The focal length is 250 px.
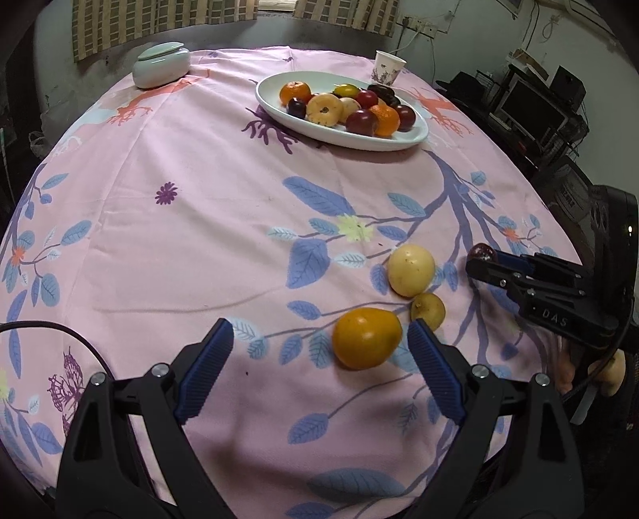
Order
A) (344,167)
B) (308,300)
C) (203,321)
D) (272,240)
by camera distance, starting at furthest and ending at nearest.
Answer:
(344,167) > (272,240) > (308,300) > (203,321)

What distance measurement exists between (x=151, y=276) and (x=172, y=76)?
46.9cm

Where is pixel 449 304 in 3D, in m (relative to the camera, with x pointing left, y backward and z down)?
(-0.108, -0.181, 0.043)

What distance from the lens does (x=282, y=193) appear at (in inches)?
8.47

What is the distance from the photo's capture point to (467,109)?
0.958m

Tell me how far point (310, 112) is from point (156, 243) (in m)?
0.223

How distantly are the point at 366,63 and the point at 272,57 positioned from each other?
0.931 ft

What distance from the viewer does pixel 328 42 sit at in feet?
2.827

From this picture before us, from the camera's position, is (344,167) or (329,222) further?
(344,167)

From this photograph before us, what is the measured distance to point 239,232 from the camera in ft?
0.599

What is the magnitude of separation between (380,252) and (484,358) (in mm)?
128

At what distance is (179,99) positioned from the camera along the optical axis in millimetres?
301

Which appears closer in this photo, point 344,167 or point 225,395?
point 225,395

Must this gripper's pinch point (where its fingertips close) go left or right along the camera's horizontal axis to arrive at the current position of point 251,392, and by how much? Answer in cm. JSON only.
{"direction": "left", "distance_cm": 4.0}

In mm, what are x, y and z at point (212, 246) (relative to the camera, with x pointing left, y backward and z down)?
(80, -172, -5)

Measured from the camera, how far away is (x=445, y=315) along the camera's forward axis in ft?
0.523

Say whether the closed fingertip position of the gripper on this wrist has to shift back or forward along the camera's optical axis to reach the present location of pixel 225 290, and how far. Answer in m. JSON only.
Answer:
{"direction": "forward", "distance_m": 0.026}

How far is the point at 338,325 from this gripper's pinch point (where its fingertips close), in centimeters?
1.5

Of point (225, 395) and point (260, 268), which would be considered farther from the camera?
point (260, 268)

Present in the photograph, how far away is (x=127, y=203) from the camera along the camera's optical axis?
0.582ft

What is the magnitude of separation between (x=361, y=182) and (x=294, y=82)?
0.624ft

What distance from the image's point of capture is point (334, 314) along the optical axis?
6.36 inches

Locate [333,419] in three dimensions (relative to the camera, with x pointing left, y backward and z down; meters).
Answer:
(-0.008, -0.115, 0.094)

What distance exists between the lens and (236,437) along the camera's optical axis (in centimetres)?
10.2

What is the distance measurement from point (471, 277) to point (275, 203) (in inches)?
7.15

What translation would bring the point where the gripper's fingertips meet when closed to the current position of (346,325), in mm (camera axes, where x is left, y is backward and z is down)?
(-15, -2, 5)

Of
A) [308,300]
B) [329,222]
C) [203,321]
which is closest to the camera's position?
[203,321]
